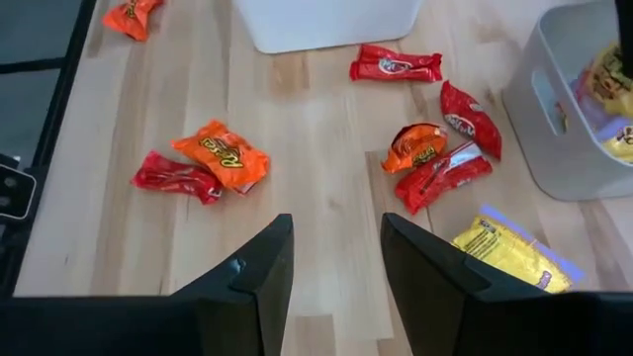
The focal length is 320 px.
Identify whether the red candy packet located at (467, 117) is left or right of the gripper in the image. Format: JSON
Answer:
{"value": "right"}
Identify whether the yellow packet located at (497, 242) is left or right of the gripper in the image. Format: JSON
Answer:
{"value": "right"}
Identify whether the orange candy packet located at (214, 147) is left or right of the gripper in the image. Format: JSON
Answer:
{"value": "left"}
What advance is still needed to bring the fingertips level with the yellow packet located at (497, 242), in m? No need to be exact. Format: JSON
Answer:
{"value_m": 0.11}
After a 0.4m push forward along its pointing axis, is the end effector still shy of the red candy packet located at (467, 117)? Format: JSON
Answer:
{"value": false}
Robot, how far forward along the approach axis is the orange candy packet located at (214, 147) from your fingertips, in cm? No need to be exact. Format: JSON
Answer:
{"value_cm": 18}
